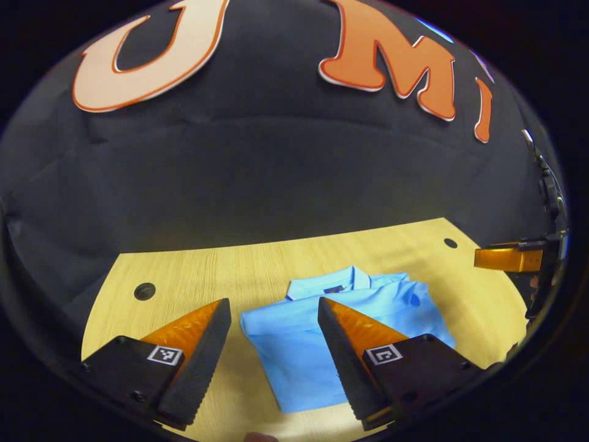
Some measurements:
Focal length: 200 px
How far is the light wooden desk at pixel <262, 264> from the black cloth wall at pixel <262, 172>?

23.3 centimeters

Which is at a greater distance from the camera, the black cloth wall at pixel <262, 172> or the light wooden desk at pixel <262, 264>?

The light wooden desk

Need depth of point <241, 365> from the camera.

21.5 centimeters

Which is at less depth: point <192, 132> or point <310, 240>?

Point <192, 132>

How much distance separates the camera from point <172, 208>?

32.3 centimeters

what is distance of point <224, 363> to the camera

21.4 centimeters

I'd like the distance from the camera to point <373, 181>.

38.3 centimeters

From the camera, how far is point <111, 166>?

21.6 centimeters

